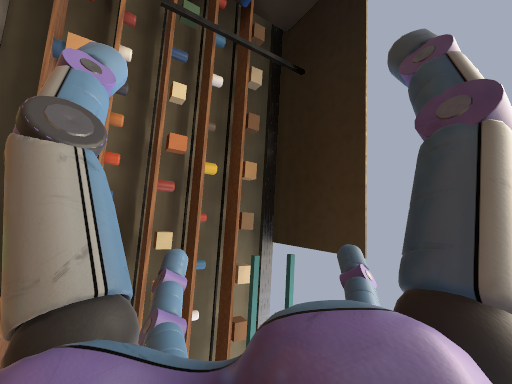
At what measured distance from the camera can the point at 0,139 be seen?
2312mm

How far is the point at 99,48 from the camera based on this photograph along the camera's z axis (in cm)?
11.2

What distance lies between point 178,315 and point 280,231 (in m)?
3.442

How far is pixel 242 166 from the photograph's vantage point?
3088 mm

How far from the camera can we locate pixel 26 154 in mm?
62

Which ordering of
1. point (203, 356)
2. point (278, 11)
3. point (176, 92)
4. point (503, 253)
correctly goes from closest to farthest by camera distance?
1. point (503, 253)
2. point (176, 92)
3. point (203, 356)
4. point (278, 11)

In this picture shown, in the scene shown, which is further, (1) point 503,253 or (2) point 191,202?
(2) point 191,202

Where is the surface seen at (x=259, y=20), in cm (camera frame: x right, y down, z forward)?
(6.0, -293.3, 410.7)

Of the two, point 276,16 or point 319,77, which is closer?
point 319,77

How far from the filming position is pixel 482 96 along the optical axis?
0.217ft

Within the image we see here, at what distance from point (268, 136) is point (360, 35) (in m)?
1.711

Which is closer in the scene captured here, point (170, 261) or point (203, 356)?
point (170, 261)

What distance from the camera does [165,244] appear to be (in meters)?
2.570

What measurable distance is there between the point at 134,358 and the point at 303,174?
329.9cm

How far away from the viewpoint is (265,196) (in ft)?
12.081

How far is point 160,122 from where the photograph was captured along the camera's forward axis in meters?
2.584

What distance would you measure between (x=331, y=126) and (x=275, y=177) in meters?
1.207

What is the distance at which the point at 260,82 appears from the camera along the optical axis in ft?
11.196

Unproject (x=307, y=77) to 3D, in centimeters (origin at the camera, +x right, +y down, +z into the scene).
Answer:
(73.4, -163.3, 342.5)

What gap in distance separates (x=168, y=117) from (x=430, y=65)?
344.8cm

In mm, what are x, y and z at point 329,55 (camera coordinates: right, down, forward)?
(950, -1765, 3105)

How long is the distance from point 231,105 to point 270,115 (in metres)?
0.636

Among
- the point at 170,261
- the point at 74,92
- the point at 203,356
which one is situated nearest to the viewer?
the point at 74,92
